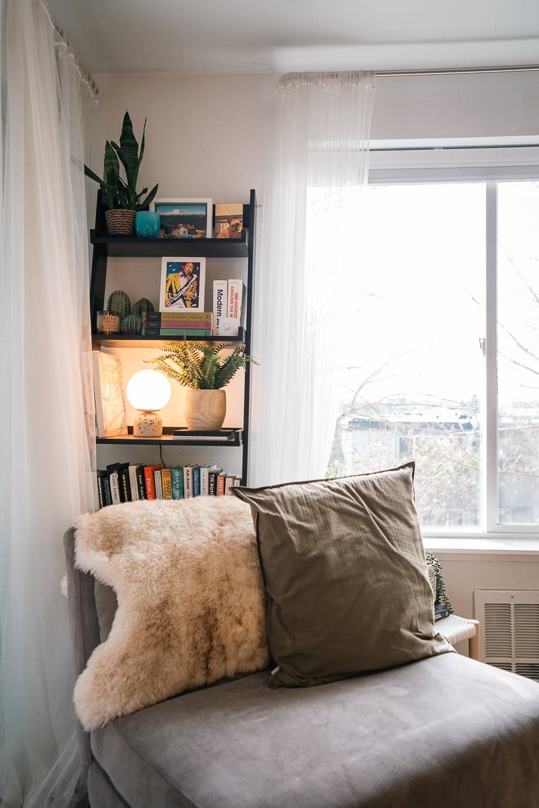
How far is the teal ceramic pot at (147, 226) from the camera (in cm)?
212.7
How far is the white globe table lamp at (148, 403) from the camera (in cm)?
211.7
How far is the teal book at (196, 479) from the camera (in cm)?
208.6
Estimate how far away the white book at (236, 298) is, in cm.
216.0
